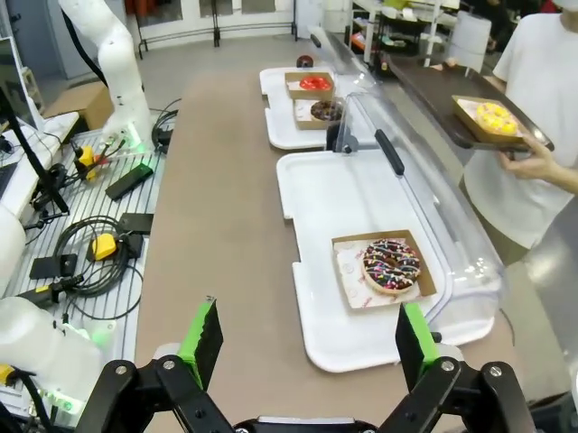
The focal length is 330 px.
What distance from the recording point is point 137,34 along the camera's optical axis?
3327mm

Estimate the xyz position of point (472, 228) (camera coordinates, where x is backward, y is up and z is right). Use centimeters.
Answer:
(-36.6, -0.5, 22.7)

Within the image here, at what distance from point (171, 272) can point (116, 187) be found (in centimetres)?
48.9

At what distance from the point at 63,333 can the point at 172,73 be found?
3.21m

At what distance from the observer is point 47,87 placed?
319.8cm

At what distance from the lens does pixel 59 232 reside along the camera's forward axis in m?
0.77

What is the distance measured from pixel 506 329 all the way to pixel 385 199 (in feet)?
1.13

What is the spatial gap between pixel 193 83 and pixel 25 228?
0.71 meters

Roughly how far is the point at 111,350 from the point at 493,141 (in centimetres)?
84.1

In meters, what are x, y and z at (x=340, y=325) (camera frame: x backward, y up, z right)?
(-0.470, -0.150, 0.075)

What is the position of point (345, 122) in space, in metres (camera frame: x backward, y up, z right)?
(-0.645, 0.210, 0.113)

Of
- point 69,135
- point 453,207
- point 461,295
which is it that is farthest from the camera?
point 69,135

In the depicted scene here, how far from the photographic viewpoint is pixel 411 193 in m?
0.38

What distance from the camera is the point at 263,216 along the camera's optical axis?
618 mm

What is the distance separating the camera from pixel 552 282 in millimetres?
1477

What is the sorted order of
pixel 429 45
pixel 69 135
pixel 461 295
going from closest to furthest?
pixel 461 295 < pixel 69 135 < pixel 429 45

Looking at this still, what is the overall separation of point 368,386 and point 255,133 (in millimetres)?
625

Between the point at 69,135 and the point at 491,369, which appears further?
the point at 69,135

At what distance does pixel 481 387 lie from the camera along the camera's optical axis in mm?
83

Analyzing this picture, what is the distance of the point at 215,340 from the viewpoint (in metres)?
0.13

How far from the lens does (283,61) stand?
3.11 metres

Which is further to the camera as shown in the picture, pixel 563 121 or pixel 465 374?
pixel 563 121

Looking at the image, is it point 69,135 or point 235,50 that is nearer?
point 69,135
